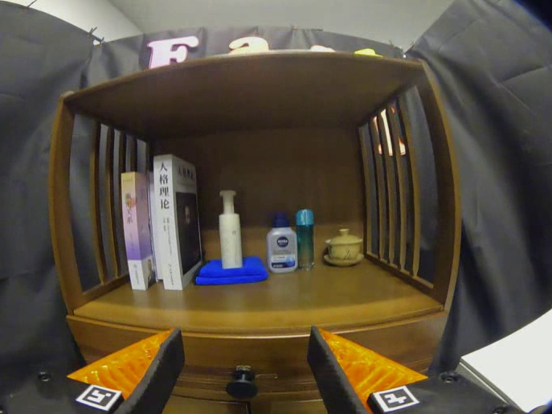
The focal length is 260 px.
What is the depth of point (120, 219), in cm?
46.2
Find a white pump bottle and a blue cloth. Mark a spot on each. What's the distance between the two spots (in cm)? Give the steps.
White pump bottle: at (231, 241), depth ~ 52.5 cm
Blue cloth: at (248, 273), depth ~ 47.4 cm
Offset across the image ~ 7.4 cm
Depth offset = 52.5 - 47.4 = 5.1 cm
Distance = sqrt(offset across the image**2 + depth offset**2) = sqrt(7.4**2 + 5.1**2) = 9.0 cm
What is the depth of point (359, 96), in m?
0.39
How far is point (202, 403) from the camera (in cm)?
25.7
